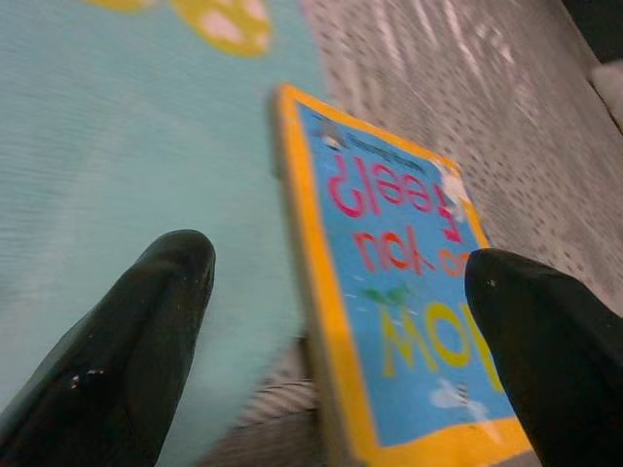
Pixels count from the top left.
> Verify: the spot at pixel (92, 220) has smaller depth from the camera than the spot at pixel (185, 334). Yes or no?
no
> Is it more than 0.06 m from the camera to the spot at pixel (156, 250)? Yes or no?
yes
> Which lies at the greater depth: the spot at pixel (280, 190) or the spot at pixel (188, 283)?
the spot at pixel (280, 190)
